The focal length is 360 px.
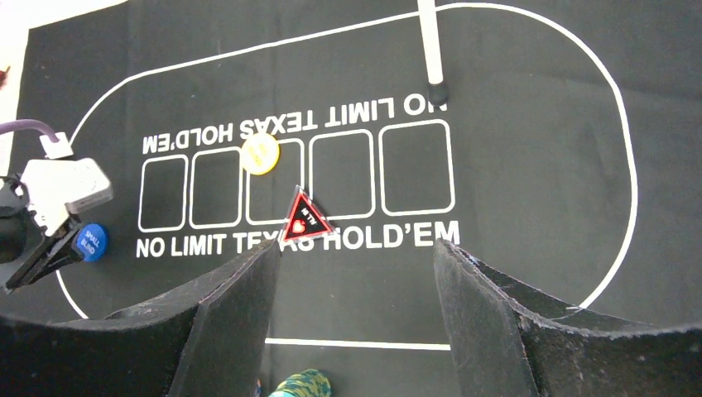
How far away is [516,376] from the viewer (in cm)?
7.3

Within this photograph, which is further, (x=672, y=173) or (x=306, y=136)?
(x=306, y=136)

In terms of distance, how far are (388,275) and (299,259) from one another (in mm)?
97

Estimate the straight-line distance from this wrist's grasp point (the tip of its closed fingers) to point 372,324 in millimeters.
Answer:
222

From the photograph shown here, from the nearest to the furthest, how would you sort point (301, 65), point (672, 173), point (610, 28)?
point (672, 173), point (610, 28), point (301, 65)

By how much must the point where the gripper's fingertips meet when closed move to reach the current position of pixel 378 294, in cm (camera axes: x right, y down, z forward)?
(2.2, 6.2, 20.4)

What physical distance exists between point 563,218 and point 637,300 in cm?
8.5

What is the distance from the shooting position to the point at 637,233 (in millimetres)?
298

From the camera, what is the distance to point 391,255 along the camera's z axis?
355mm

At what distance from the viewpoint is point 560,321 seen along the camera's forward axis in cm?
7.0

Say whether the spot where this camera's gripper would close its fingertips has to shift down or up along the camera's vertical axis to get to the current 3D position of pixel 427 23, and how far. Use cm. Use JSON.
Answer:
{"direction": "up", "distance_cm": 17.8}

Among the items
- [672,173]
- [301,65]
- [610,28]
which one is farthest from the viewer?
[301,65]

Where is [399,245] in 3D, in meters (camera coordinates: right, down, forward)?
(0.041, 0.041, 0.354)

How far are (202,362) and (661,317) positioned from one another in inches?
13.82

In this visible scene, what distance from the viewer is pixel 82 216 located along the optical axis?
18.95 inches

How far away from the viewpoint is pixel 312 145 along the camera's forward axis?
0.398m

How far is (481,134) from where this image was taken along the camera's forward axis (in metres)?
0.348

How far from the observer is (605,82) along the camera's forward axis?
1.060ft

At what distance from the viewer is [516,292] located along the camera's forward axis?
91 millimetres

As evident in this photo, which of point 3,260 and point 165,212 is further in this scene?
point 165,212

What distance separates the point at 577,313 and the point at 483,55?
0.340m

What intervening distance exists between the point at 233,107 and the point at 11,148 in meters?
0.398

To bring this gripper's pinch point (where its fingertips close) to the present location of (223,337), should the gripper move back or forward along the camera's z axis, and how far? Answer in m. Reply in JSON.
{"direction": "back", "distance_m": 0.059}

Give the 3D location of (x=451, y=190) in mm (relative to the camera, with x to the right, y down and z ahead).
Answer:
(91, -12, 348)

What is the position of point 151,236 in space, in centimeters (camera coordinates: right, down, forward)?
(-25.5, 4.1, 44.2)

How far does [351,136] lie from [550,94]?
0.197m

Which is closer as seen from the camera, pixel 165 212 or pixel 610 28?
pixel 610 28
